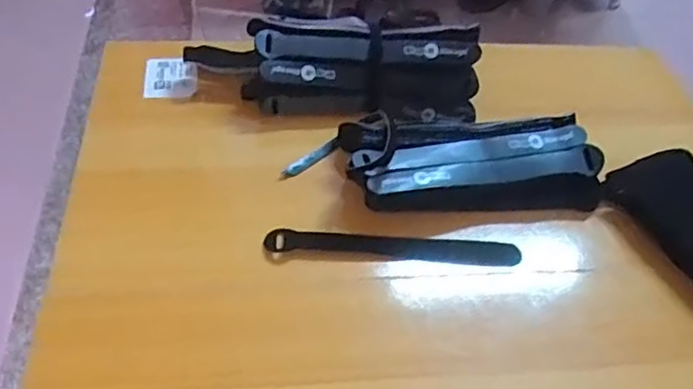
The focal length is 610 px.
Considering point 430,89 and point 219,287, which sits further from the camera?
point 430,89

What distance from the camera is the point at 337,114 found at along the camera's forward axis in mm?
560

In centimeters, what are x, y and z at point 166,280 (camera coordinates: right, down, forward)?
(-12.8, 6.2, 43.0)

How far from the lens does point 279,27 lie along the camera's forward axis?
55.9 centimetres

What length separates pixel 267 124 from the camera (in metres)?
0.553

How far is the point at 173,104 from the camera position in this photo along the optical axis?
1.832 feet

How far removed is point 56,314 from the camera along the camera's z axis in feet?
1.281

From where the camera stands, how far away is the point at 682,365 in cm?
43.7

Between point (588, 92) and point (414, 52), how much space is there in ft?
0.627

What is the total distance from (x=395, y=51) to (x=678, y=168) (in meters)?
0.266

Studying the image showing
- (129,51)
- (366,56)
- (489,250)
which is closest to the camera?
(489,250)

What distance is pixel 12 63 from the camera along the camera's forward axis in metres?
1.967

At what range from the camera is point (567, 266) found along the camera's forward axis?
0.477 metres

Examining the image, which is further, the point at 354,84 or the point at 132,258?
the point at 354,84

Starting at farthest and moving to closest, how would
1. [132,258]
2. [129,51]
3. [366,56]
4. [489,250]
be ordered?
[129,51]
[366,56]
[489,250]
[132,258]

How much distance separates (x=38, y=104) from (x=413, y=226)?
1927mm

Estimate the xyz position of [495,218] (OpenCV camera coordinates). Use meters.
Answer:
(0.123, 0.020, 0.507)

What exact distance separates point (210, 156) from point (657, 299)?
1.222ft

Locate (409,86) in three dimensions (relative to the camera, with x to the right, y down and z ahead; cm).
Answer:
(5.7, -9.9, 55.7)

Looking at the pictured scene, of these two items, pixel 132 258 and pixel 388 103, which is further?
pixel 388 103

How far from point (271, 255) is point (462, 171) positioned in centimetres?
16.2

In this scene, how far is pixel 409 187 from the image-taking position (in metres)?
0.469

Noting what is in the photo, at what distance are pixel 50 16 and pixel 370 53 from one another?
187.5cm
